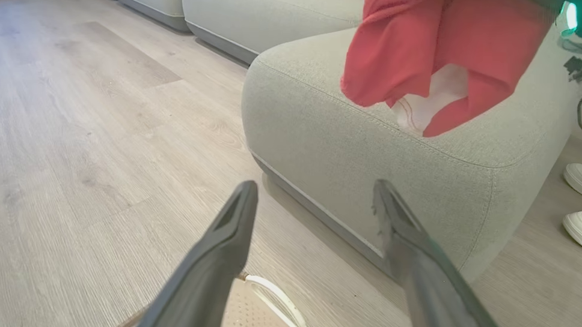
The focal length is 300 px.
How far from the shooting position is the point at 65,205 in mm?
743

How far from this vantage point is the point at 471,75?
0.623 ft

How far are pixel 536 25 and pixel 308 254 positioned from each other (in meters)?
0.569

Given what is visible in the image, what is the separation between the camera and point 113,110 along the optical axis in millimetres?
1086

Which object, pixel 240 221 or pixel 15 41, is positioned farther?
pixel 15 41

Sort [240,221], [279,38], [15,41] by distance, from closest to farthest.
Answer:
[240,221], [279,38], [15,41]

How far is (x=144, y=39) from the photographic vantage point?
5.558ft

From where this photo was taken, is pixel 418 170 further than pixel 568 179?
No

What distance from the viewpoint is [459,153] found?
36.2 cm

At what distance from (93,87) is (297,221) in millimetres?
1044

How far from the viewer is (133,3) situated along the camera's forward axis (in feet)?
6.650

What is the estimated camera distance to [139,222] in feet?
2.314

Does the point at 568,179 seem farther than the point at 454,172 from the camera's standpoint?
Yes

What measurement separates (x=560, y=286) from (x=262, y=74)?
2.558 ft

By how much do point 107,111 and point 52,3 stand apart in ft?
6.767

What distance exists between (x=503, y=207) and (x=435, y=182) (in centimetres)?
9.6

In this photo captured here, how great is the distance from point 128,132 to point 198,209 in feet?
1.421

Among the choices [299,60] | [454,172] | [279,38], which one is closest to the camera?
[454,172]

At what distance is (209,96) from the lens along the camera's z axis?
1.182 m

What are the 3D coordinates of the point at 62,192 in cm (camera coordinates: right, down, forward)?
(-56.5, 7.1, 77.6)

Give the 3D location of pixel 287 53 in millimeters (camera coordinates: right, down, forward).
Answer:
(-7, -218, 580)

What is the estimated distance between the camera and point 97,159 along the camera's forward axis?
87.6cm

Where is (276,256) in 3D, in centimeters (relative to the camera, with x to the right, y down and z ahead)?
(-3.1, 19.7, 63.9)
